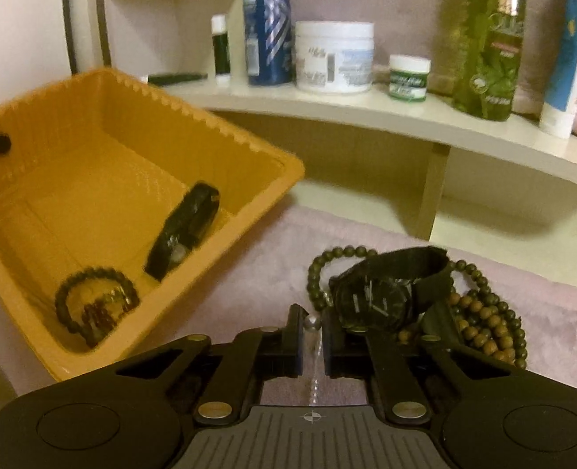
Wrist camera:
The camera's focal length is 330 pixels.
**Question:** Tell me how far into the scene the cream shelf located at (401, 120) sits, measured from the camera. I need it in mm.
**Answer:** Approximately 196 millimetres

**Question:** How far is the green bottle located at (489, 31) from the blue-white tube located at (567, 53) (mm)?
**Answer:** Approximately 66 millimetres

**Question:** Given the blue-white tube located at (567, 53) and the tray located at (90, 142), return the one farther from the camera.
**Answer:** The tray

**Question:** What's the depth to the small green jar located at (409, 77) (mm)?
**Answer:** Approximately 210 millimetres

**Question:** What's the depth of the green bottle located at (489, 31) in this frame (mm)?
**Answer:** Approximately 157 millimetres

**Question:** In terms of distance to the camera, which is greater: the black watch located at (383, 292) or the white jar located at (334, 58)?
**Answer:** The white jar

**Question:** How long would a straight line from the tray located at (90, 142) to the blue spray bottle located at (267, 18) be (mm)?
**Answer:** Approximately 222 millimetres

